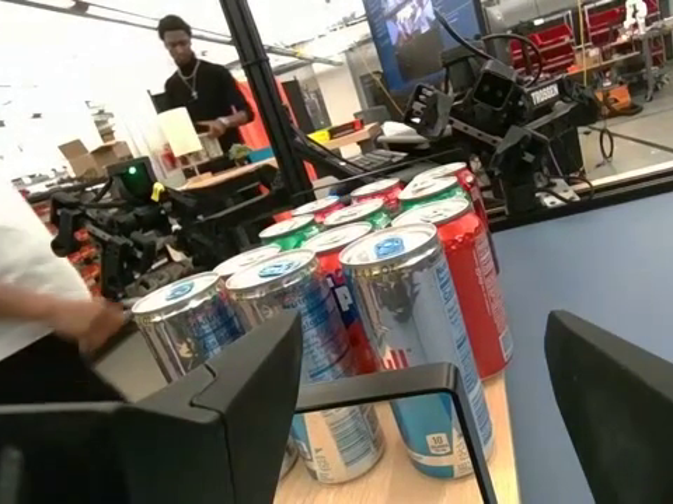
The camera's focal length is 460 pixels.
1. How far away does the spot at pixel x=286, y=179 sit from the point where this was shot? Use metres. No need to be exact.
0.79
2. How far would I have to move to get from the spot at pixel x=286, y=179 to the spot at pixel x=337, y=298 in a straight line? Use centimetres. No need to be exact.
53
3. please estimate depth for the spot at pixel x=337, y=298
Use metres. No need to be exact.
0.28
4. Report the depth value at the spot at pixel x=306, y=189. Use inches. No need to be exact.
31
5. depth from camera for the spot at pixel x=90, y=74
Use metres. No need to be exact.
4.37
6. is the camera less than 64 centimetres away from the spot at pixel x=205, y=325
yes
